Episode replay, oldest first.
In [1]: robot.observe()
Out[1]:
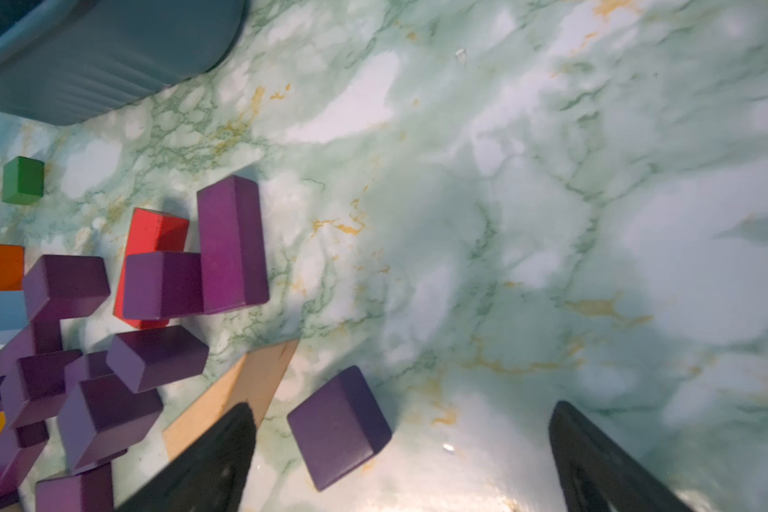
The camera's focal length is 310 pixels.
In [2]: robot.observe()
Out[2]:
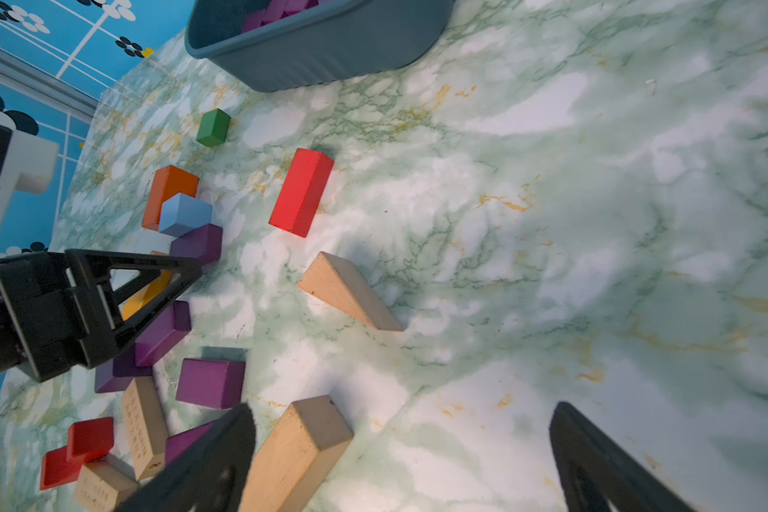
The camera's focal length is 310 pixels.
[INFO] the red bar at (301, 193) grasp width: 30 millimeters
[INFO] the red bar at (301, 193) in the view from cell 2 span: 59 millimeters
